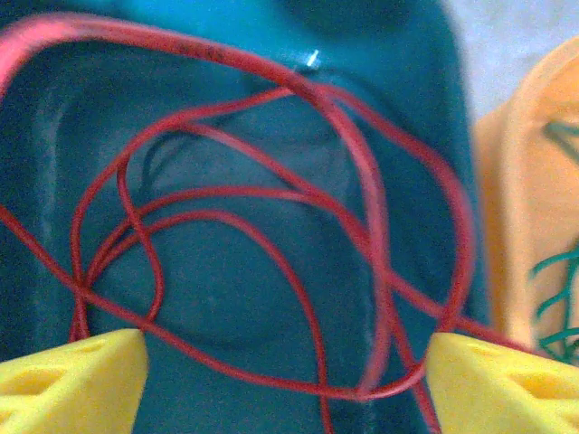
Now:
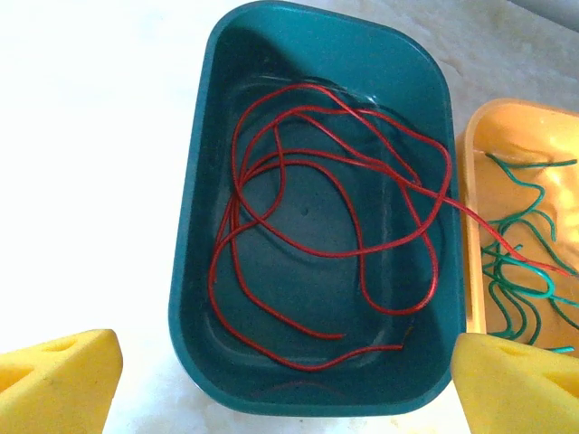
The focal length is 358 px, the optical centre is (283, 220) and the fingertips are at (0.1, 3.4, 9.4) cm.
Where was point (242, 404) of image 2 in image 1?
out of view
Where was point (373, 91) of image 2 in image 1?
[313, 47]
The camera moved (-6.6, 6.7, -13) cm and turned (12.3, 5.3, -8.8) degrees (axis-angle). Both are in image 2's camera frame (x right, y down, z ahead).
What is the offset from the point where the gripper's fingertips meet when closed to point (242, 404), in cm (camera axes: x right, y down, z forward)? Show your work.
Match in image 1: out of view, so can't triangulate
Depth by eye ≈ 16.4 cm
Right of the camera ≈ -1.9 cm
Down from the camera ≈ 8.6 cm
From the fingertips = (right, down, depth) - fingertips = (-1.9, 8.6, 16.4) - (0.1, 3.4, 9.4) = (-2.0, 5.2, 7.0) cm
Would closing now pinch that exact spot? no
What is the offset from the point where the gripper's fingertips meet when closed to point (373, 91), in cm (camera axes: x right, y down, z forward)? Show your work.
Match in image 1: (313, 47)
Lens distortion: small
Without the rotation = (313, 47) rotated by (-12.3, -5.3, 8.8) degrees = (297, 138)
Parallax in x = 297 - 373 = -76 px
Pixels from centre = 297 - 283 = 14 px
Depth = (focal length * move right - pixels from centre * move ahead) / parallax = (358 * (-6.6) - 14 * (-13)) / (-76) = (-2362.8 - (-182)) / (-76) = -2180.8 / (-76) = 28.7 cm
Right of the camera = (x - centre x) * depth / focal length = (373 - 283) * 28.7 / 358 = 7.2 cm
Down from the camera = (y - centre y) * depth / focal length = (91 - 220) * 28.7 / 358 = -10.3 cm
From the fingertips = (right, down, depth) - fingertips = (7.2, -10.3, 28.7) - (0.1, 3.4, 9.4) = (7.1, -13.7, 19.3) cm
Would closing now pinch that exact spot? no
